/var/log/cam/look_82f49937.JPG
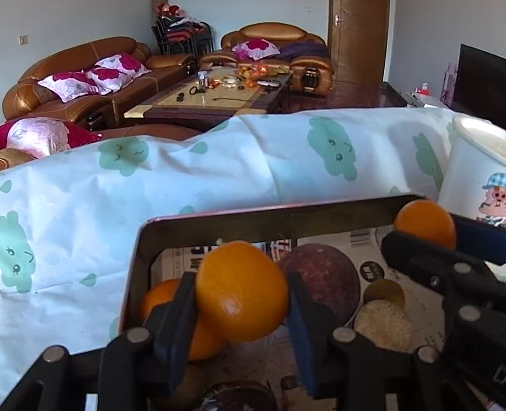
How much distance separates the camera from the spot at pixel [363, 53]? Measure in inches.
Approx. 142in.
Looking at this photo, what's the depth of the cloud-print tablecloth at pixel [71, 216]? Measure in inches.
Approx. 7in.
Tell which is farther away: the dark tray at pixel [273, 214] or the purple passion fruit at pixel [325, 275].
The dark tray.
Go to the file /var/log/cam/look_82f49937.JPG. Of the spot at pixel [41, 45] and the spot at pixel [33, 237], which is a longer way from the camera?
The spot at pixel [41, 45].
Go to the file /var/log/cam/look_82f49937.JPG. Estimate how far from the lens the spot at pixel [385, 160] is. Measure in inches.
Approx. 10in.
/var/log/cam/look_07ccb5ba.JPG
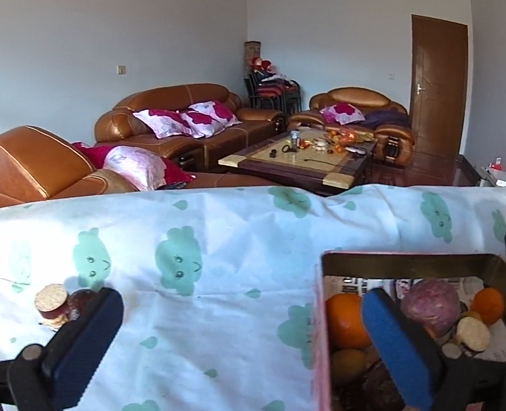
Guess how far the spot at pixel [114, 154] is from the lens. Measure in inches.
Approx. 49in.
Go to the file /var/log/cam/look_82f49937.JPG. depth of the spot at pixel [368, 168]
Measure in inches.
Approx. 10in.
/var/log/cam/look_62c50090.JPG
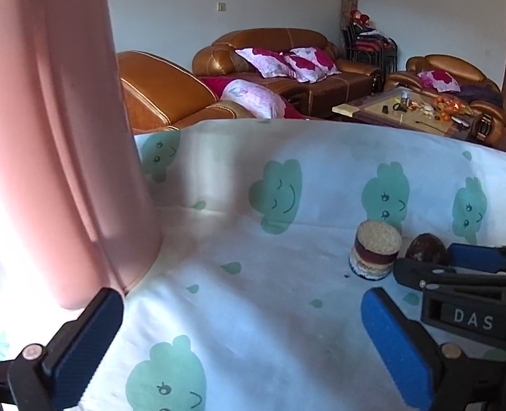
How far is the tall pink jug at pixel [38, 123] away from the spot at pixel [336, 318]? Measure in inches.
Approx. 8in.
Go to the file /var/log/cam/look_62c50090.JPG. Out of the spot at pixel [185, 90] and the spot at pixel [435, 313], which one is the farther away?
The spot at pixel [185, 90].
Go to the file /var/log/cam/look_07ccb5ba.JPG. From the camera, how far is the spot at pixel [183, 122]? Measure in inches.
Approx. 96in.
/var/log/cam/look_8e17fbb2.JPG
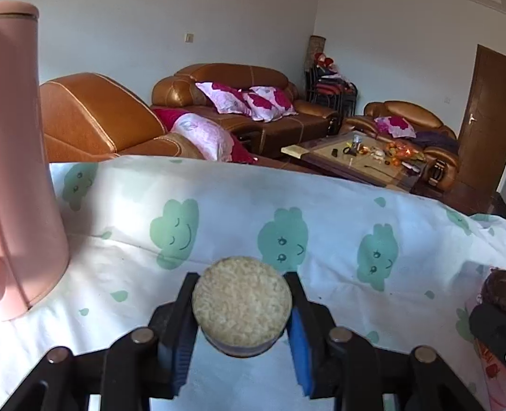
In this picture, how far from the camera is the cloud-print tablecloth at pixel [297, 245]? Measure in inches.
Approx. 10in.
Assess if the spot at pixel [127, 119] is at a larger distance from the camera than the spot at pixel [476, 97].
No.
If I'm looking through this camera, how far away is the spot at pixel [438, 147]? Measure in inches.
Approx. 114in.
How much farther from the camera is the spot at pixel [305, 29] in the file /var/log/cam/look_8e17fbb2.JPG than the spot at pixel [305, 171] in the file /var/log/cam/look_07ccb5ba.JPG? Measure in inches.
92in.
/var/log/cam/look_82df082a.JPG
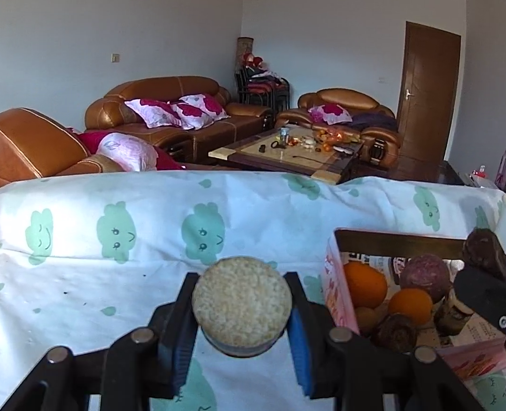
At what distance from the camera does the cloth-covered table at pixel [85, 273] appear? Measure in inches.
Approx. 10in.
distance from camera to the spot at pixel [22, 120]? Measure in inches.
Approx. 35in.
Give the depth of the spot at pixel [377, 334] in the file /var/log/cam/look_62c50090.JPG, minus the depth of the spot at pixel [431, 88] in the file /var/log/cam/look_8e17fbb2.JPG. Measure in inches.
-129in.
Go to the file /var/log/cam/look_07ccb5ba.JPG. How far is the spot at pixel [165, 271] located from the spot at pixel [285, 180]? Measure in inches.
Approx. 52in.
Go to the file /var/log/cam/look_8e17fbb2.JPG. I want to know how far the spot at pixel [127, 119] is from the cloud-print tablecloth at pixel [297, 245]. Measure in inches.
Approx. 38in.
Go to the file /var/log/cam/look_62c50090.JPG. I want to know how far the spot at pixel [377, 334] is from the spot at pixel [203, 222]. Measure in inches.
Approx. 7in.
